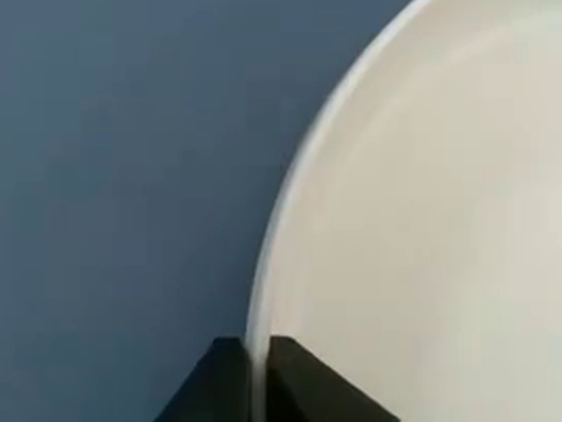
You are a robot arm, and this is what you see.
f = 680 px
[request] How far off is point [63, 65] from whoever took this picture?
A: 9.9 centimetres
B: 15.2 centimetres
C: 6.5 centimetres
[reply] B
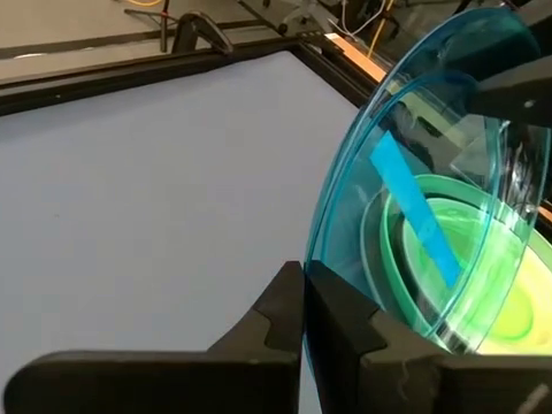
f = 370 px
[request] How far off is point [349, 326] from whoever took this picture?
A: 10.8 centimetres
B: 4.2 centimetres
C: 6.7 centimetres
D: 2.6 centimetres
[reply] C
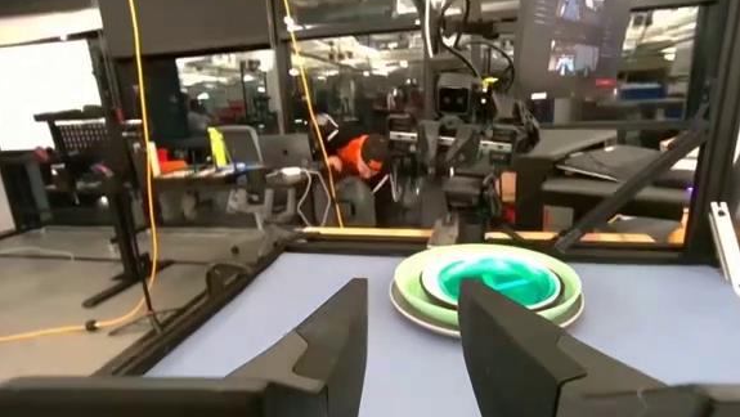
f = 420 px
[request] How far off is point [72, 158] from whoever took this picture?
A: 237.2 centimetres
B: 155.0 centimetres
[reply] A
